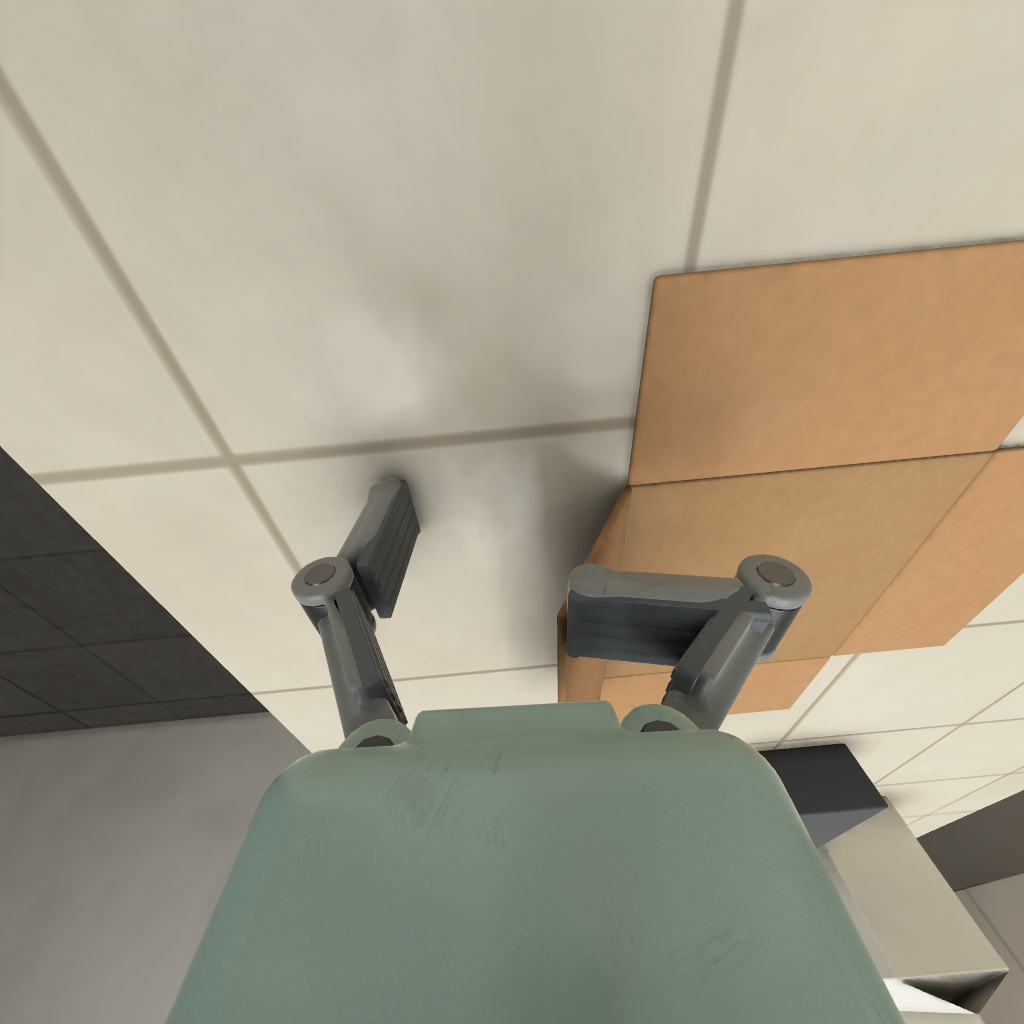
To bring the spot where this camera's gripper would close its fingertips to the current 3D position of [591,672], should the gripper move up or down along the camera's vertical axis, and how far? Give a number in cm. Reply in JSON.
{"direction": "down", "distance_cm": 7.1}

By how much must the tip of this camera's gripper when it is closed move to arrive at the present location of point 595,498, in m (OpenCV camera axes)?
(0.033, -0.005, 0.011)

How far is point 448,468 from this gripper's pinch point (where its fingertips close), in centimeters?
2.8

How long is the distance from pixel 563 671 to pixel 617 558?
55 mm

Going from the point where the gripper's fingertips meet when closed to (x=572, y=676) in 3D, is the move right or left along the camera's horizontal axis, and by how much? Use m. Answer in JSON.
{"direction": "right", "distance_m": 0.021}

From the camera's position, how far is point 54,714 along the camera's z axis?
75.14 inches

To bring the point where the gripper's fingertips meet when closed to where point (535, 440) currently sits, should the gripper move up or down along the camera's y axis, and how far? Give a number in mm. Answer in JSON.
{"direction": "up", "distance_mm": 25}

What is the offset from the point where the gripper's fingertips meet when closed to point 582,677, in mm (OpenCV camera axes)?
(28, 65, 9)

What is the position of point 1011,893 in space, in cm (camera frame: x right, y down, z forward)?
(70.0, 53.5, 52.2)

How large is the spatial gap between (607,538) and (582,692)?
74mm

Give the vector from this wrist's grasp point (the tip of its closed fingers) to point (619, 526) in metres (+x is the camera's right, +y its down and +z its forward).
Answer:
(0.040, 0.006, 0.000)

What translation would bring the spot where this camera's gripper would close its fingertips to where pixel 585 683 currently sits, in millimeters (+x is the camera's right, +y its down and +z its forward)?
(31, 73, 20)

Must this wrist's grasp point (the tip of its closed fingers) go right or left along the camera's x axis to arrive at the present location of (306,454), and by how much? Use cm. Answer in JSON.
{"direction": "left", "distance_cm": 7.1}

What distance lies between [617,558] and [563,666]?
2.19 inches

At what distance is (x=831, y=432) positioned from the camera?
0.432ft

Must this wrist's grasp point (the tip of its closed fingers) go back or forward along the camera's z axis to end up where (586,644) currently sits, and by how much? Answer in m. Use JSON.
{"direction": "back", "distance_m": 0.039}

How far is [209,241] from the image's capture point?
0.304 feet

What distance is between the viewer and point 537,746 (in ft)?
0.17

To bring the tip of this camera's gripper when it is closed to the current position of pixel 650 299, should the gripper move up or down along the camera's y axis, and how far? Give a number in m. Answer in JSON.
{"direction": "up", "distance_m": 0.060}

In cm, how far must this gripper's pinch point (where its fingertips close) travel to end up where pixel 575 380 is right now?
4.9
